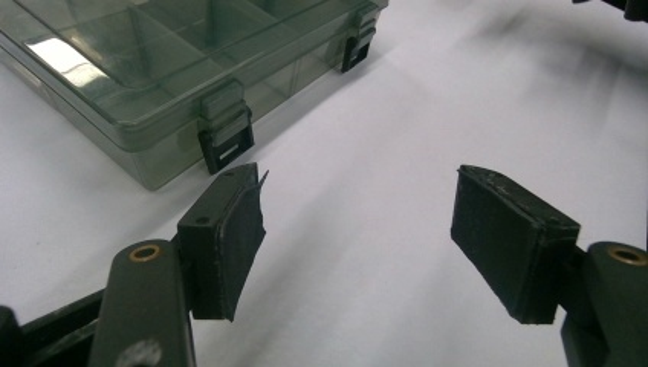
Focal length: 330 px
the camera and point (350, 323) more than 10 in apart?
No
Tell me: point (281, 66) or point (32, 239), which is nearer the camera? Reply in plain English.
Closer: point (32, 239)
Between point (396, 259) and point (505, 138), what's the distance? A rough figure will do. Reply in plain English.
Best guess: 5 in.
is point (396, 259) behind point (359, 103) depth-wise
No
